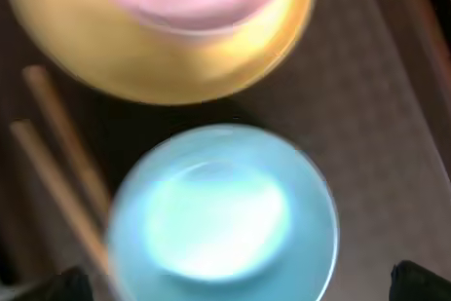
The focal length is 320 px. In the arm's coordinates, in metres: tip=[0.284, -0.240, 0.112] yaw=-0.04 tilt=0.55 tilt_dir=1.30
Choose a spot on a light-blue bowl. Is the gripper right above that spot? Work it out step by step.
Light-blue bowl: at (224, 233)
Going straight down, the gripper lands at: (209, 235)
Error right in the picture: about 0.010 m
Error up in the picture: about 0.001 m
Picture right, in the arm's axes = (cos(yaw), sin(yaw)) = (cos(-0.04), sin(-0.04)) = (0.999, -0.040)
Picture up, in the arm's axes = (-sin(yaw), cos(yaw)) = (0.040, 0.999)
Move = error right * picture right + error up * picture up = 0.010 * (0.999, -0.040) + 0.001 * (0.040, 0.999) = (0.010, 0.001) m
Target = tip + move = (0.284, -0.240) + (0.010, 0.001) = (0.294, -0.239) m
Length of the move = sqrt(0.010^2 + 0.001^2) = 0.010 m
Lined up (within 0.02 m)? 0.010 < 0.02, so yes
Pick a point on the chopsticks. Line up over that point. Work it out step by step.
Chopsticks: at (51, 169)
Going straight down, the gripper lands at: (209, 235)
Error right in the picture: about -0.100 m
Error up in the picture: about 0.040 m
Picture right, in the arm's axes = (cos(yaw), sin(yaw)) = (cos(-0.04), sin(-0.04)) = (0.999, -0.040)
Picture up, in the arm's axes = (-sin(yaw), cos(yaw)) = (0.040, 0.999)
Move = error right * picture right + error up * picture up = -0.100 * (0.999, -0.040) + 0.040 * (0.040, 0.999) = (-0.098, 0.044) m
Target = tip + move = (0.284, -0.240) + (-0.098, 0.044) = (0.186, -0.196) m
Length of the move = sqrt((-0.098)^2 + 0.044^2) = 0.107 m
Lined up before the move (within 0.02 m)? 0.107 >= 0.02, so no
